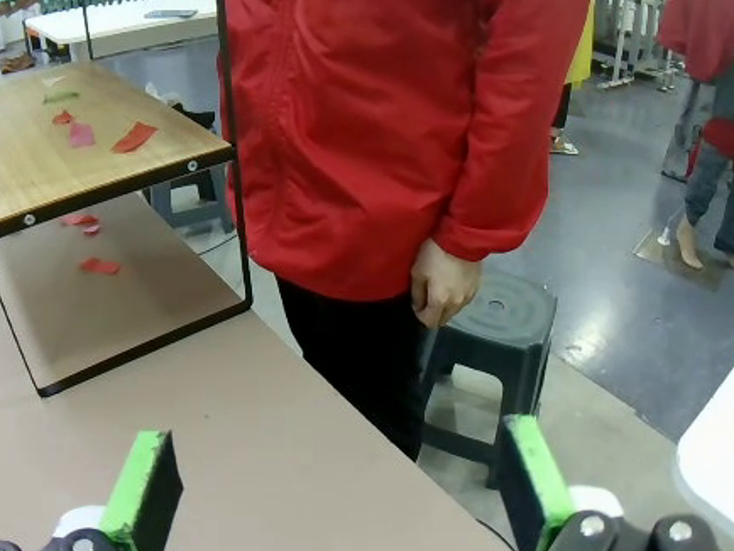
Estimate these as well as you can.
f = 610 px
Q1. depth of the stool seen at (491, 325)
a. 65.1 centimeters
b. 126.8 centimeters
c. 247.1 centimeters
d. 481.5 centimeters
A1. b.

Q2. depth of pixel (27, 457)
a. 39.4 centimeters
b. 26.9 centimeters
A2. a.

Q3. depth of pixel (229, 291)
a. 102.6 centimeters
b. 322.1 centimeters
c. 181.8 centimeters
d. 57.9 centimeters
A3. d.

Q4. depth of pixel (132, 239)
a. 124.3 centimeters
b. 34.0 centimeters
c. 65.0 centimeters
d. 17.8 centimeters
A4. c.

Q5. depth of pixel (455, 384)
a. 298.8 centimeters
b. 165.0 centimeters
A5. b.

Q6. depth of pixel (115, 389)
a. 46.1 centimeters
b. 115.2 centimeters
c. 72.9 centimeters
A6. a.

